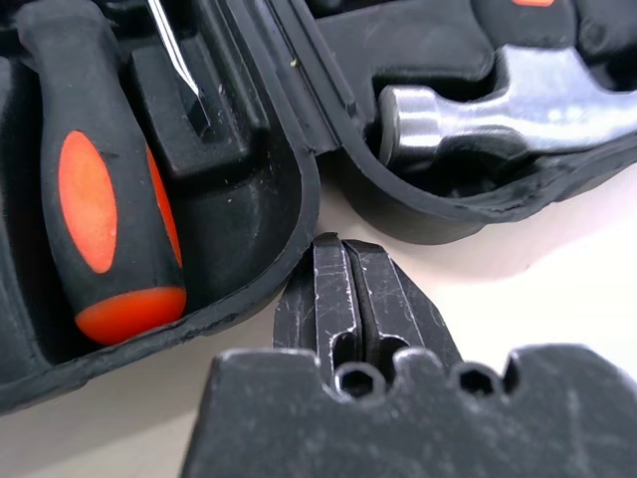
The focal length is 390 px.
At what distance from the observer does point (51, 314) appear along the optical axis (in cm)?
8.7

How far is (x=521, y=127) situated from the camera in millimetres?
111

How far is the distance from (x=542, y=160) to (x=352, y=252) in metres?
0.068

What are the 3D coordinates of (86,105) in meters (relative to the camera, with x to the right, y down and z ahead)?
(-0.056, -0.032, 0.097)

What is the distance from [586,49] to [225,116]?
0.115 m

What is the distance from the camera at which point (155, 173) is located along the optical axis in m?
0.100

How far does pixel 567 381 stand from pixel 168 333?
2.48 inches

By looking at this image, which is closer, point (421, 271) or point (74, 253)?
point (74, 253)

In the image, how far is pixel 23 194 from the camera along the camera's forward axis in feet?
0.305

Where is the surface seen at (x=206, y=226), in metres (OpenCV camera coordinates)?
(-0.030, -0.003, 0.113)

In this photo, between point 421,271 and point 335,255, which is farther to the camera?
point 421,271

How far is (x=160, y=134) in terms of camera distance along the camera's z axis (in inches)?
4.26

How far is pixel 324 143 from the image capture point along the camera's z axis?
0.111m

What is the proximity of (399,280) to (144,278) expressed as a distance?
5.4cm

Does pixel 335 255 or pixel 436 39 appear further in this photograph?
pixel 436 39

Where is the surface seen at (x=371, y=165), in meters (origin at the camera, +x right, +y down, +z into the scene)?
(0.015, -0.019, 0.104)

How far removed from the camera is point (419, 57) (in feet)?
0.372

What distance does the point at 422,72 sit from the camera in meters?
0.119

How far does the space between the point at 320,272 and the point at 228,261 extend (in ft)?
0.141

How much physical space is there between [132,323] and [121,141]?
4.4 centimetres

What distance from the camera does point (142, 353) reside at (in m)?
0.071
